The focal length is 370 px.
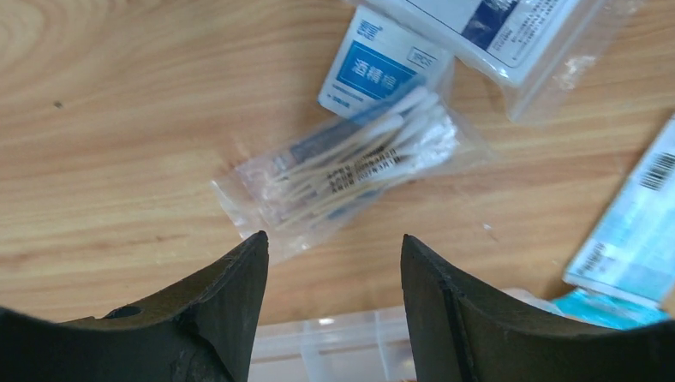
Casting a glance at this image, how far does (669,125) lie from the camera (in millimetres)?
180

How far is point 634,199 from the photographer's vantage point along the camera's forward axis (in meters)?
0.194

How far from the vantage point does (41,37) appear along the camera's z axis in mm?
186

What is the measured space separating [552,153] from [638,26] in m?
0.066

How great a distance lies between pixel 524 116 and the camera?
0.610 feet

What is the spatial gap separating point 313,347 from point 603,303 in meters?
0.178

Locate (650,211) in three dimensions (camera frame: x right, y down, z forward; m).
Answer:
(0.167, 0.011, 0.196)

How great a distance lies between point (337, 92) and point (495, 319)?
14.0 centimetres

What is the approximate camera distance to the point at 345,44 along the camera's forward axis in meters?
0.176

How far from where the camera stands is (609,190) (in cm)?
19.6

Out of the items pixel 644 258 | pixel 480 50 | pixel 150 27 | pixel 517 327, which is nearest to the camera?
pixel 517 327

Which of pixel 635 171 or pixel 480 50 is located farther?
pixel 635 171

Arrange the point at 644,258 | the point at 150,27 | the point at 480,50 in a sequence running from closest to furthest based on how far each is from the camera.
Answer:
the point at 480,50 < the point at 150,27 < the point at 644,258

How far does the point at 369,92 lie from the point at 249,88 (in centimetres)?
6.1

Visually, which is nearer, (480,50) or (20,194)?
(480,50)

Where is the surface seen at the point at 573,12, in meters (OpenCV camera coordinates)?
(0.097, -0.073, 0.153)

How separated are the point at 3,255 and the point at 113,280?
7.1cm

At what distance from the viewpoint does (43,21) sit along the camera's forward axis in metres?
0.183

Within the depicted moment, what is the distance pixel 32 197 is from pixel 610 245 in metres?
0.334

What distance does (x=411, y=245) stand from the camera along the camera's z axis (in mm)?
130

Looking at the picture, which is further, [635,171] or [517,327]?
[635,171]

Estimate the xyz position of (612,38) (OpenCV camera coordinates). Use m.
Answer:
(0.127, -0.071, 0.171)

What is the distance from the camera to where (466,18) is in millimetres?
152
